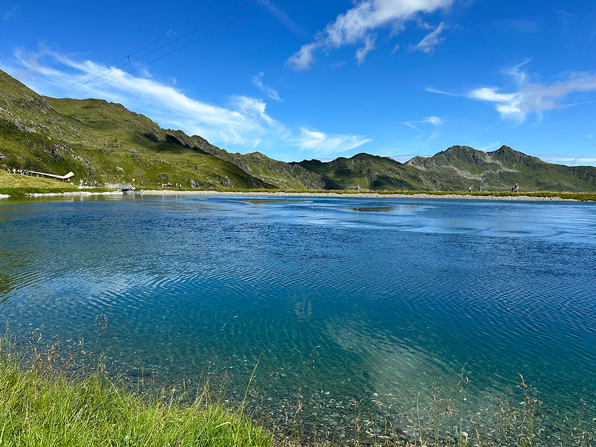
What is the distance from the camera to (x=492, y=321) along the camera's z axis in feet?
54.3

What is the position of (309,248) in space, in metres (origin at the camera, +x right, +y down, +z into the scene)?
(1.10, 2.42, 34.33)

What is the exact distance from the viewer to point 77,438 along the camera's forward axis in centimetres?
600

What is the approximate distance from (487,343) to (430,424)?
6.56m

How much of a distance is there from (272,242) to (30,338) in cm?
2559

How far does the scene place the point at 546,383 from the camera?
448 inches

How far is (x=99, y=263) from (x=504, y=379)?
25.7 m

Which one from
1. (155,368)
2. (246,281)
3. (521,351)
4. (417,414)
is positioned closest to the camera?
(417,414)

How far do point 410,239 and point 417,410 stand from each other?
111 feet

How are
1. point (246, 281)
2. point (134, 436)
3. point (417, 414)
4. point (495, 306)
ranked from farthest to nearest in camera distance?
1. point (246, 281)
2. point (495, 306)
3. point (417, 414)
4. point (134, 436)

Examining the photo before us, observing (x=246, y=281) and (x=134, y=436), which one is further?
(x=246, y=281)

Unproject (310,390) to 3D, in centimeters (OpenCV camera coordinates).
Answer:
(37, 487, 1056)

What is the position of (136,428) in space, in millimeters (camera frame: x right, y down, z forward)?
(-2998, 3792, 6654)

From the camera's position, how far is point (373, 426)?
8.93 m

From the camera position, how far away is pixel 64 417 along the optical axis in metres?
6.58

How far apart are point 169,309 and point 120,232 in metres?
29.7

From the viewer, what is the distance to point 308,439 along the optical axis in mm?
8320

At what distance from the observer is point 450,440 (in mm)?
8497

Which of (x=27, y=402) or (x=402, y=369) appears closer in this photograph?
(x=27, y=402)

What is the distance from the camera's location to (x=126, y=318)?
15.7 m

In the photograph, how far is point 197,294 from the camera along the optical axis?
1950 cm

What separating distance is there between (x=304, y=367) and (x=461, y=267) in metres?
19.6
